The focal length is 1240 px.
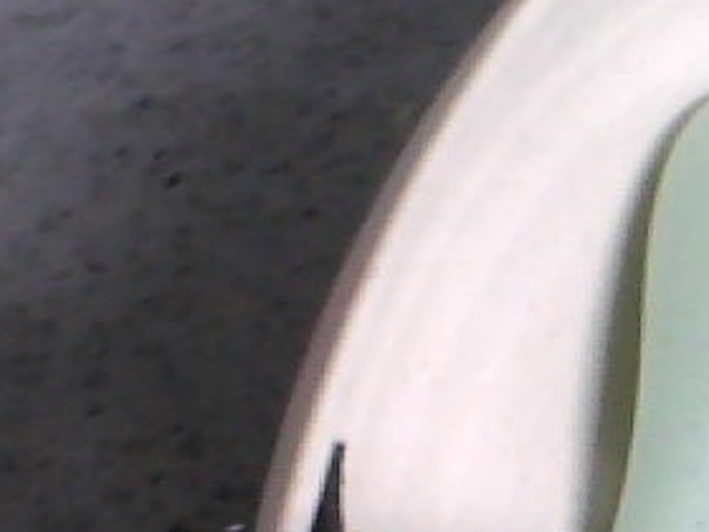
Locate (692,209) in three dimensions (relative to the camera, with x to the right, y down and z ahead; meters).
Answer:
(0.045, -0.007, 0.172)

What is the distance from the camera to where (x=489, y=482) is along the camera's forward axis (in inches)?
6.17

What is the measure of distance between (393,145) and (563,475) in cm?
7.6

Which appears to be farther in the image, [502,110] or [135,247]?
[135,247]

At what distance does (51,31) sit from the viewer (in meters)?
0.187

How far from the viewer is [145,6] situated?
0.195 m

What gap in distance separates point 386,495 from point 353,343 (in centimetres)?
2.9

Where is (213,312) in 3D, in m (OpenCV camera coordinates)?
(-0.022, 0.007, 0.196)

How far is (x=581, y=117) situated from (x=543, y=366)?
3.2cm

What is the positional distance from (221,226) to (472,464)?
0.212 ft

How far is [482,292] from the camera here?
0.500 ft

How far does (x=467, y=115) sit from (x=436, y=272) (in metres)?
0.020

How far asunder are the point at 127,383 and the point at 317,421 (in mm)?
76

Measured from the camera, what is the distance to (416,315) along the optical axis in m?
0.144

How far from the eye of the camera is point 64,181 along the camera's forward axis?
185 millimetres

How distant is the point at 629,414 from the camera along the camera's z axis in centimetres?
17.3

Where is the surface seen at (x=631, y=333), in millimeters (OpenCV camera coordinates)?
(38, 9, 172)

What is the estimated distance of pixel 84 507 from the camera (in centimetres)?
18.1

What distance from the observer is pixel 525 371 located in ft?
0.522

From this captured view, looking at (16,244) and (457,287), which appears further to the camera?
(16,244)
